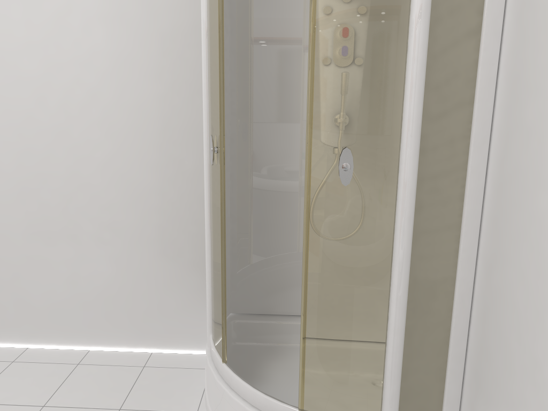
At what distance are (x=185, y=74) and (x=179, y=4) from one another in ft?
0.99

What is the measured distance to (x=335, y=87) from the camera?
1.31m

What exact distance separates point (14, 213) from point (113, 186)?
0.53 metres

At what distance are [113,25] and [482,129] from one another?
166cm

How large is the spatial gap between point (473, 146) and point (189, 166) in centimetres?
135

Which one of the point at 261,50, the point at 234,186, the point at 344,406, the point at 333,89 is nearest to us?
the point at 333,89

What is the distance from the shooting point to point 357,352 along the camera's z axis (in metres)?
1.46

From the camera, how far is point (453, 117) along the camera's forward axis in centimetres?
130

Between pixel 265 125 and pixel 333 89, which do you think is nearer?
pixel 333 89

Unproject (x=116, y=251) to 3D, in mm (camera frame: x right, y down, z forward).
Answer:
(-792, 233, 2384)

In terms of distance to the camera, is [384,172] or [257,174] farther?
[257,174]

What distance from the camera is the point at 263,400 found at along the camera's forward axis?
1.64 metres

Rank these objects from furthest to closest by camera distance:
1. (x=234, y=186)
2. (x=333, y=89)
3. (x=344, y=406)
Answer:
(x=234, y=186), (x=344, y=406), (x=333, y=89)

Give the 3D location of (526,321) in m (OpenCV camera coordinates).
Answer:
(0.59, 0.27, 1.11)

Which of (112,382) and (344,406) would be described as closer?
(344,406)

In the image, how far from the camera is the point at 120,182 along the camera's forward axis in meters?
2.31

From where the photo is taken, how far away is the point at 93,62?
7.18ft

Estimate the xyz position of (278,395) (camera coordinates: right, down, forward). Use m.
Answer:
(0.02, 0.79, 1.96)

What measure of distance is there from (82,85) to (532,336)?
2.05 m

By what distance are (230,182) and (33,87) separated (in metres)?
1.02

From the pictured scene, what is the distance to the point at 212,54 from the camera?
1.68m

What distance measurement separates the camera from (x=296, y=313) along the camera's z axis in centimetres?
239

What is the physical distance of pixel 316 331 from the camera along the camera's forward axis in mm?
1479
